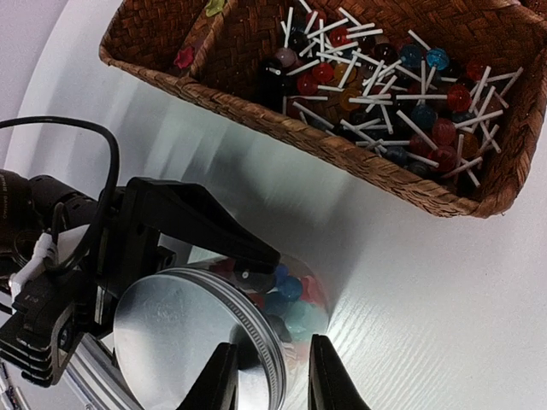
To center on the silver screw lid at (184, 342), the arm must translate left.
